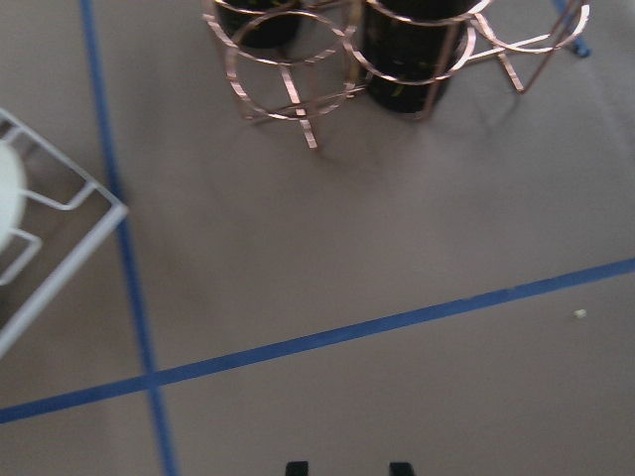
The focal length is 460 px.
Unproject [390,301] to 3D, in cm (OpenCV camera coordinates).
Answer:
(5.6, 4.8, 35.9)

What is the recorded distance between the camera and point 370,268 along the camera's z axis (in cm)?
36.5

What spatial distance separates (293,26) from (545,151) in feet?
0.783

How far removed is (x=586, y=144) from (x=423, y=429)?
0.261m

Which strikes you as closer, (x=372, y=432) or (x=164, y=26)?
(x=372, y=432)

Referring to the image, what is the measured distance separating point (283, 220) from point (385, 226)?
83 mm

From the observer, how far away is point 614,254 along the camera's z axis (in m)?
0.352

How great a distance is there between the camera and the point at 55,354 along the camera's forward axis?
1.207ft

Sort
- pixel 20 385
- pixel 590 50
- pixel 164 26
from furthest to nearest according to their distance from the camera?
pixel 164 26 > pixel 590 50 > pixel 20 385

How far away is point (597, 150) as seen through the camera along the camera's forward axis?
0.371 m

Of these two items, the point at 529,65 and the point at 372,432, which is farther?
the point at 529,65

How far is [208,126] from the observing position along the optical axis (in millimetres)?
401

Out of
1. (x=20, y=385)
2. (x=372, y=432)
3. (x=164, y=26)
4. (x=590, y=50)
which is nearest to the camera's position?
(x=372, y=432)

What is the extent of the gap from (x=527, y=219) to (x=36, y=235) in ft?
1.326

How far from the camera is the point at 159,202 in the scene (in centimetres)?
38.9

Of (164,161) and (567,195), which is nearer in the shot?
(567,195)

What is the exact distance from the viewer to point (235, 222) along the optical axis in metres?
0.381

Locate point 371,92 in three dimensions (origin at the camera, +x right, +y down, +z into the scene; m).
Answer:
(0.045, -0.125, 0.389)

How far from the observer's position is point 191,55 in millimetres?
418

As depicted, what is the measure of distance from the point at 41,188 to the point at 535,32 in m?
0.449

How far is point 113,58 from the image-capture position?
0.423 meters

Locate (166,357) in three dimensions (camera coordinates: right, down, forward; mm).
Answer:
(-119, 92, 363)

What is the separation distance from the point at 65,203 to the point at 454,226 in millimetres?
326
